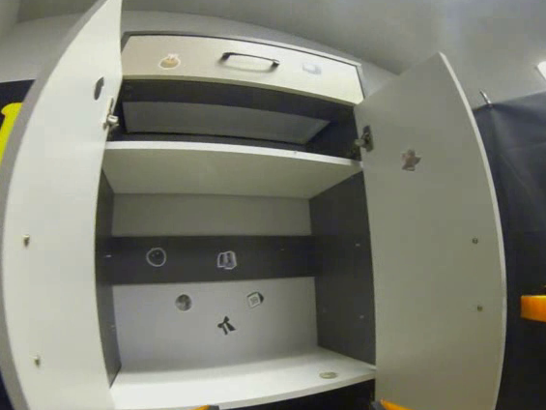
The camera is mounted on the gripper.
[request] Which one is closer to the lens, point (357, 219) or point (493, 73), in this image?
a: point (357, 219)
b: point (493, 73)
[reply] a: point (357, 219)
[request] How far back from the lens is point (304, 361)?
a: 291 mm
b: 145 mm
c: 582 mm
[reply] c: 582 mm
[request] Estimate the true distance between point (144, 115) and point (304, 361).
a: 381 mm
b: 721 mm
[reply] b: 721 mm
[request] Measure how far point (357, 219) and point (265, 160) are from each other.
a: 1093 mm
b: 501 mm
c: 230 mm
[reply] c: 230 mm
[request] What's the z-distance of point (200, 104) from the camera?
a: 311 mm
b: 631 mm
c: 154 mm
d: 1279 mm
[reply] b: 631 mm
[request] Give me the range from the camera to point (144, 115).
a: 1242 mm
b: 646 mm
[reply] b: 646 mm
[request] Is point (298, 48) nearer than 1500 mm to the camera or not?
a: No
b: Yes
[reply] b: Yes
